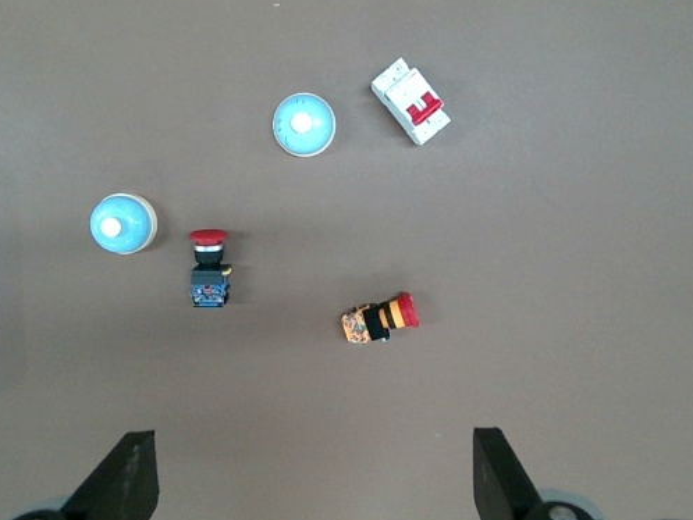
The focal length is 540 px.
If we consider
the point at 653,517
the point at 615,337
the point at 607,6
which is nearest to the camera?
the point at 607,6

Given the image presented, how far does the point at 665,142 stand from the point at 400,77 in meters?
0.295

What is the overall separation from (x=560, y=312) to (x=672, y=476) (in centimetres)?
24.4

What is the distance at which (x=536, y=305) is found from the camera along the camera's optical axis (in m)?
0.588

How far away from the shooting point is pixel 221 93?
549mm

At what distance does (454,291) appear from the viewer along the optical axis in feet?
1.923

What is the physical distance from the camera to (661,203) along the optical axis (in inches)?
22.37

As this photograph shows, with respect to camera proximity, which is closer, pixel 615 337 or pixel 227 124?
pixel 227 124

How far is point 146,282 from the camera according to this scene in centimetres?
58.5

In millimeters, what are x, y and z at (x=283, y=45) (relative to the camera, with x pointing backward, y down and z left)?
(-540, -219, 64)

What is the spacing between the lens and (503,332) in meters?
0.594

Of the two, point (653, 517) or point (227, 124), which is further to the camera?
point (653, 517)

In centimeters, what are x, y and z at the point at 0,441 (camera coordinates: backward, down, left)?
(-61.7, 20.7, 39.4)

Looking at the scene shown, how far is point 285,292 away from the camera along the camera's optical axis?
1.923 feet

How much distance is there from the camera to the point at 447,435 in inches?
24.23

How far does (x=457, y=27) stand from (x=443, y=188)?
0.538 ft

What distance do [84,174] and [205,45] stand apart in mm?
186

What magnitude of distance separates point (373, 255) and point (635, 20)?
0.360 m

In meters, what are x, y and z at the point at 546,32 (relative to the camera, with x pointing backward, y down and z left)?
(-0.537, -0.232, -0.203)

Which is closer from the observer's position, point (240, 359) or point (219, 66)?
point (219, 66)

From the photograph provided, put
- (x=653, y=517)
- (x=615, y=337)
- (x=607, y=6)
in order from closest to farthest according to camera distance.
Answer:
(x=607, y=6) < (x=615, y=337) < (x=653, y=517)

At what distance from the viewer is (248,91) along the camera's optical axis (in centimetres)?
54.8

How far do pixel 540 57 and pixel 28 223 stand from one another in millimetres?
566
